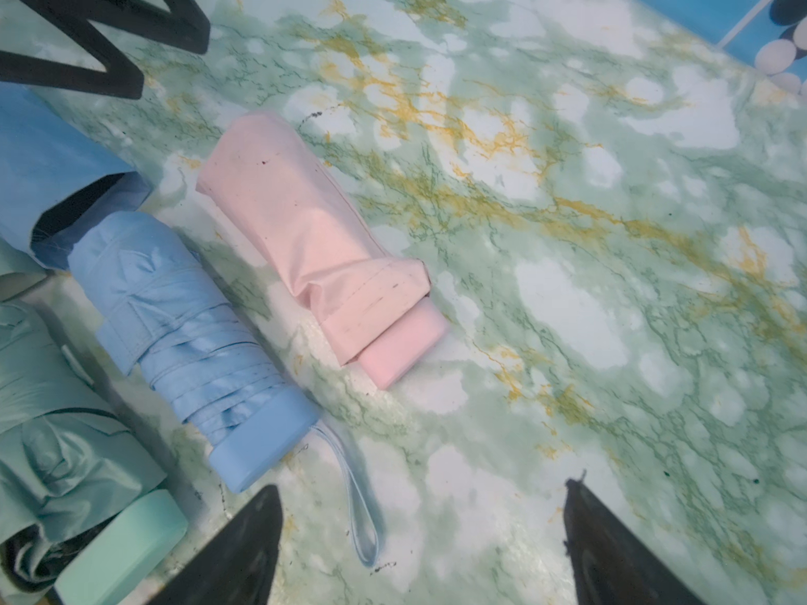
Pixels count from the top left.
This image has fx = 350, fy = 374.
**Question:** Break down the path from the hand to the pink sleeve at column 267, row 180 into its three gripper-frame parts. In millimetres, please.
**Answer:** 86 millimeters left, 58 millimeters up and 147 millimeters forward to get there.

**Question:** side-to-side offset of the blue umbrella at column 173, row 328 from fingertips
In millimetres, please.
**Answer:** Maybe 129 millimeters left.

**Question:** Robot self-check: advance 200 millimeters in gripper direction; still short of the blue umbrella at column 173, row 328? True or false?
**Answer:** False

